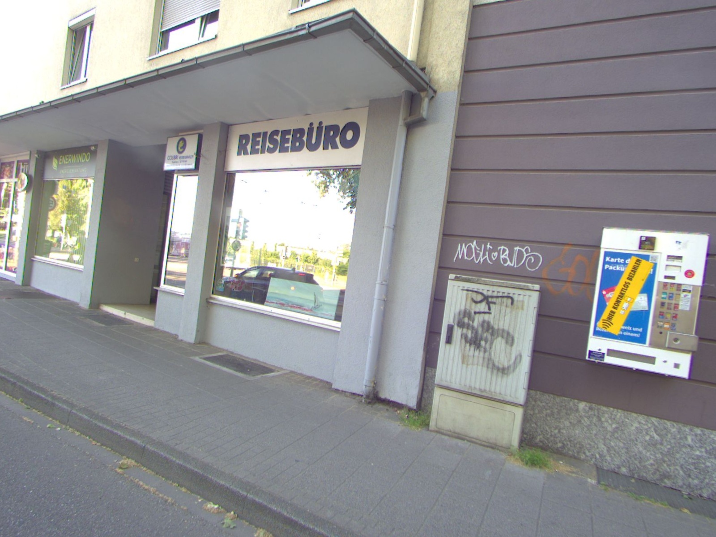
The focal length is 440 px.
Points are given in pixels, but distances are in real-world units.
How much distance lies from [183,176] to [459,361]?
5.40 metres

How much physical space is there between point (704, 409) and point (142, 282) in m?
9.13

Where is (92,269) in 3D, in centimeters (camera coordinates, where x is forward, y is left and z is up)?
(827, 511, -2)

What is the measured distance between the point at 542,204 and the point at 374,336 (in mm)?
1968

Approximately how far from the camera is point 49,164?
1015 cm

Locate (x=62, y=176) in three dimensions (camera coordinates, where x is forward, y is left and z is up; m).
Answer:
(9.70, 6.63, 1.98)

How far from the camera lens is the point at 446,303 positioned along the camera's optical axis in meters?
4.33

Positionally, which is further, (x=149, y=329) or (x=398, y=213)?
(x=149, y=329)

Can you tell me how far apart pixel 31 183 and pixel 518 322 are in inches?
452

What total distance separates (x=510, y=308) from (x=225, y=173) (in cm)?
454

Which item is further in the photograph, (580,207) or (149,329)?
(149,329)

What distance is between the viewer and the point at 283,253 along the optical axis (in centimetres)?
1040

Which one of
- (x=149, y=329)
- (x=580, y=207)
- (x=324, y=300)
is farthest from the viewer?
(x=149, y=329)

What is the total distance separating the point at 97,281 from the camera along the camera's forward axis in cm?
831

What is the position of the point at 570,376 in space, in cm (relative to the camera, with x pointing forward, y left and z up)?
(385, -182, -89)

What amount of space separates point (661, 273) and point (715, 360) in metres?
0.76

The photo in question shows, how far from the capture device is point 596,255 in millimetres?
3833

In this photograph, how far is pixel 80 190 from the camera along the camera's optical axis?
10.4 m

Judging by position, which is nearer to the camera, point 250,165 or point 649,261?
point 649,261

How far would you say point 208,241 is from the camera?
6.40 meters

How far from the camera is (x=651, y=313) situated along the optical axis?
135 inches

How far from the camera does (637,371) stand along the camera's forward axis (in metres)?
3.51

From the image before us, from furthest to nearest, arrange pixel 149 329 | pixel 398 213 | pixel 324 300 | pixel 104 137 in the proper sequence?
pixel 104 137
pixel 149 329
pixel 324 300
pixel 398 213
